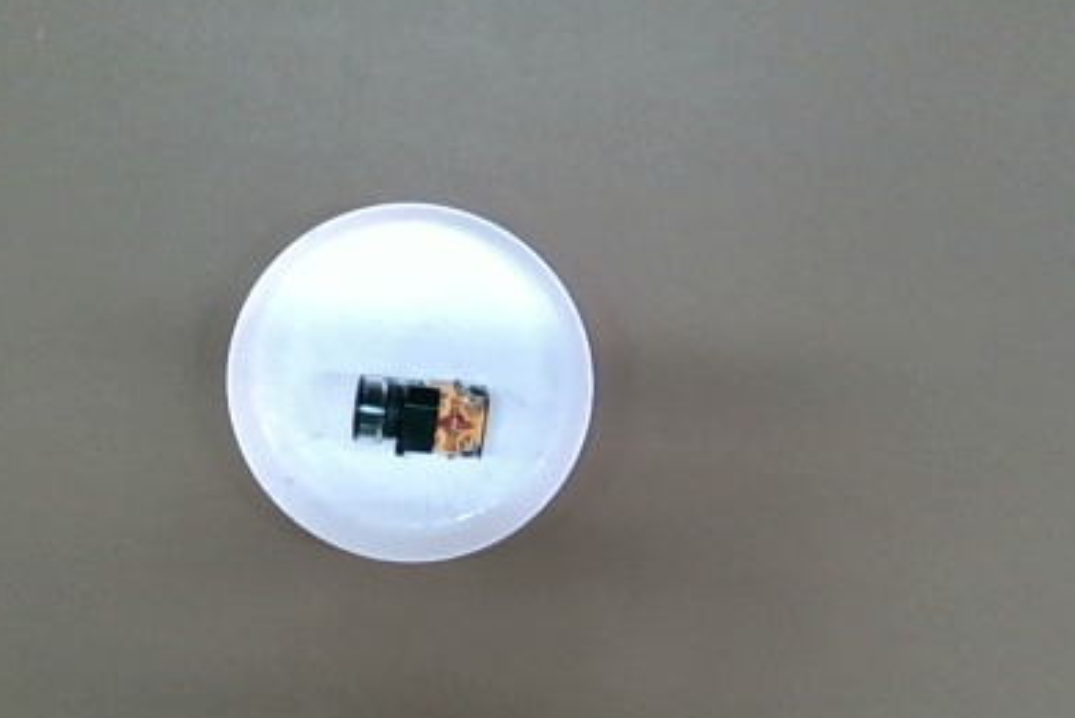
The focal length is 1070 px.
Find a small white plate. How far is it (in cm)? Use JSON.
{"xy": [309, 482], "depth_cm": 56.3}
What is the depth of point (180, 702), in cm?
59.9
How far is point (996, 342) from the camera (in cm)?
55.5
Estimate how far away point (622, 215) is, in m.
0.539
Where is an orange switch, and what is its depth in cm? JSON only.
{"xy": [419, 416], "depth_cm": 53.1}
